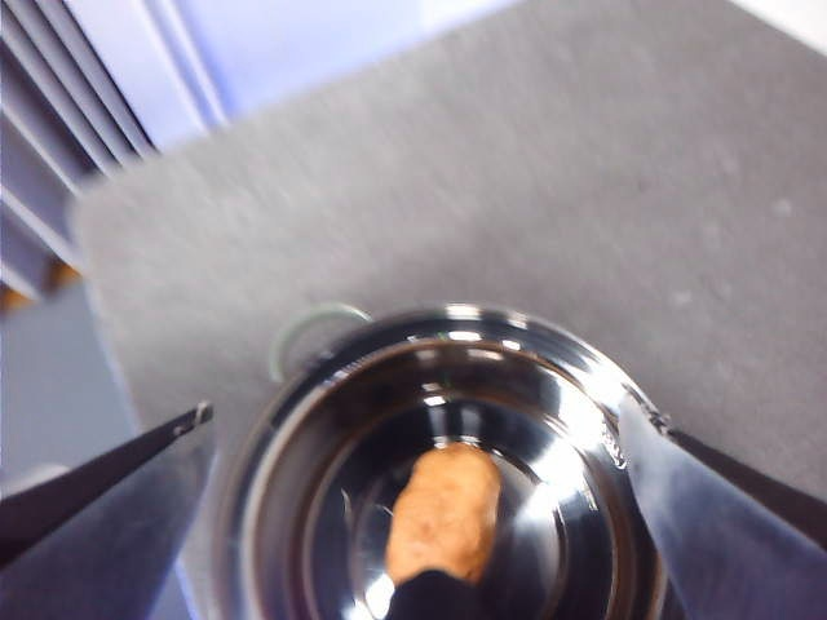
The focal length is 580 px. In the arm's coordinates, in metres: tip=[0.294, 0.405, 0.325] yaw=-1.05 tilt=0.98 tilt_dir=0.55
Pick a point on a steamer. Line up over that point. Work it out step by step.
Steamer: at (346, 426)
Where the gripper would land: (442, 611)
Gap right in the image ~ -0.058 m
Gap up in the image ~ 0.093 m
Image right, in the arm's axes = (cos(yaw), sin(yaw)) = (cos(-1.05), sin(-1.05)) = (0.498, -0.867)
Image up, in the arm's axes = (-sin(yaw), cos(yaw)) = (0.867, 0.498)
Move = gap right * image right + gap up * image up = -0.058 * (0.498, -0.867) + 0.093 * (0.867, 0.498) = (0.052, 0.097) m
Target = tip + move = (0.294, 0.405) + (0.052, 0.097) = (0.346, 0.502) m
Length of the move = sqrt(0.052**2 + 0.097**2) = 0.110 m
Already lined up (within 0.02 m)? 0.110 >= 0.02, so no
